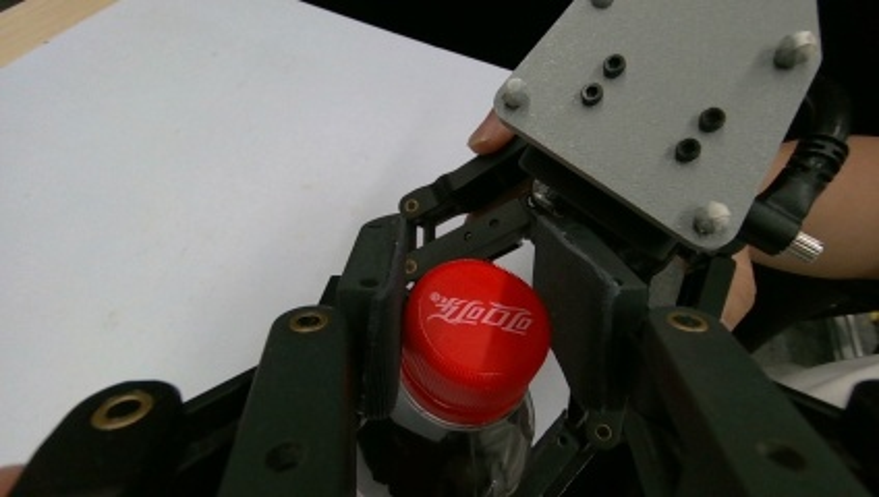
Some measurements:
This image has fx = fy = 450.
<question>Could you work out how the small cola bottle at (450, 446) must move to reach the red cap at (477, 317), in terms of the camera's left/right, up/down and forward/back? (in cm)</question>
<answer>Right 0.5 cm, then up 3.4 cm, then back 1.5 cm</answer>
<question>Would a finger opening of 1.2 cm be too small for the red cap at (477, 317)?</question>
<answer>Yep</answer>
